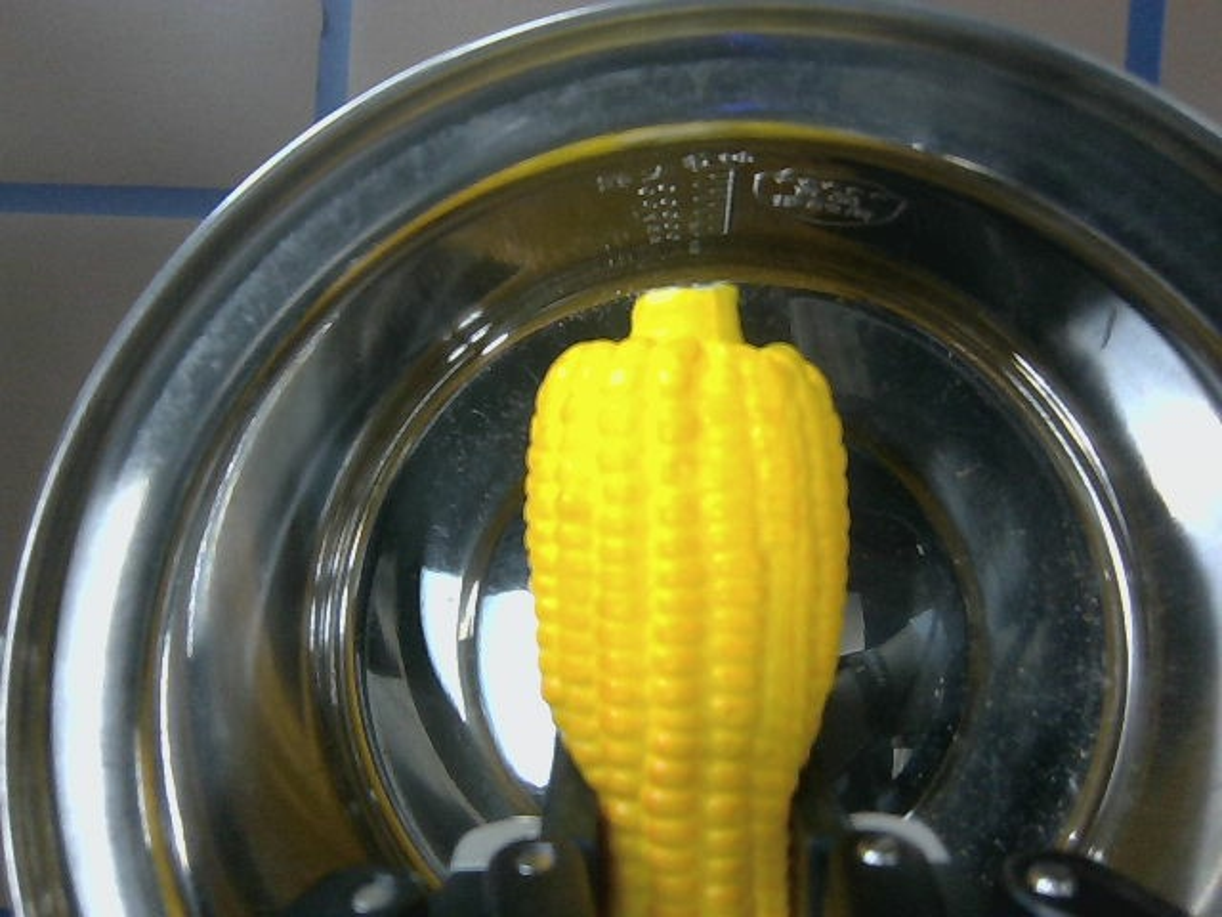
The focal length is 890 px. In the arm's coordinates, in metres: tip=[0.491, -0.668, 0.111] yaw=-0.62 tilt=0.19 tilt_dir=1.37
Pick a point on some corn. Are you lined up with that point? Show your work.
Corn: at (690, 505)
Going straight down, the gripper lands at: (680, 780)
Error right in the picture ≈ 0.004 m
Error up in the picture ≈ 0.050 m
Picture right, in the arm's axes = (cos(yaw), sin(yaw)) = (cos(-0.62), sin(-0.62)) = (0.814, -0.581)
Picture up, in the arm's axes = (-sin(yaw), cos(yaw)) = (0.581, 0.814)
Move = error right × picture right + error up × picture up = 0.004 × (0.814, -0.581) + 0.050 × (0.581, 0.814) = (0.032, 0.038) m
Goal = tip + move = (0.491, -0.668) + (0.032, 0.038) = (0.523, -0.630) m
Length of the move = √(0.032² + 0.038²) = 0.050 m
Lined up (within 0.02 m)? 0.050 ≥ 0.02, so no
